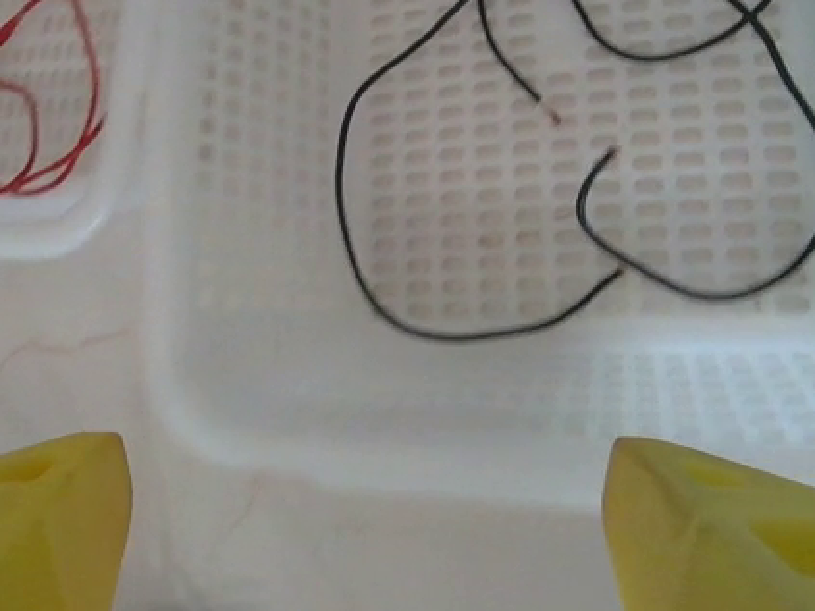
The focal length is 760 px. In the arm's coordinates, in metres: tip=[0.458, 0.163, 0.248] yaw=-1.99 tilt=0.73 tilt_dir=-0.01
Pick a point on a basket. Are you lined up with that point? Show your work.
Basket: at (478, 413)
Spot straight below the gripper: (534, 395)
Offset right in the picture ≈ -0.016 m
Offset up in the picture ≈ -0.005 m
Picture right, in the arm's axes = (cos(yaw), sin(yaw)) = (cos(-1.99), sin(-1.99)) = (-0.407, -0.913)
Picture up, in the arm's axes = (-sin(yaw), cos(yaw)) = (0.913, -0.407)
Move = offset right * picture right + offset up * picture up = -0.016 * (-0.407, -0.913) + (-0.005) * (0.913, -0.407) = (0.002, 0.017) m
Goal = tip + move = (0.458, 0.163) + (0.002, 0.017) = (0.460, 0.180) m
Distance to move = sqrt(0.002^2 + 0.017^2) = 0.017 m
Lined up (within 0.02 m)? 0.017 < 0.02, so yes
